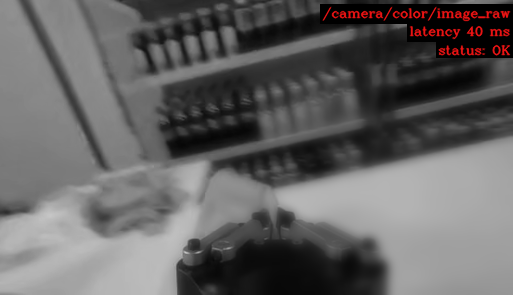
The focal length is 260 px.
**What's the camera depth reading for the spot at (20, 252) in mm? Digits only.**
663

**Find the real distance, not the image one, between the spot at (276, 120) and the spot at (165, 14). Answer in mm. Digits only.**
726

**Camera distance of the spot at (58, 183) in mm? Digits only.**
1639

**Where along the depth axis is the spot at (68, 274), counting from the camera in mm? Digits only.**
543

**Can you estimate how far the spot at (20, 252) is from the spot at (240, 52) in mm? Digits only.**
911

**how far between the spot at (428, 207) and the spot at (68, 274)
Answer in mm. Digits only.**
731

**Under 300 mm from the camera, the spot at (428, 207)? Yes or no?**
No.

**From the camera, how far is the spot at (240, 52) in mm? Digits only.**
1028

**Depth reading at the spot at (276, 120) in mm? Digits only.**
1115

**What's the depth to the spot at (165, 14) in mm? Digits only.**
1221

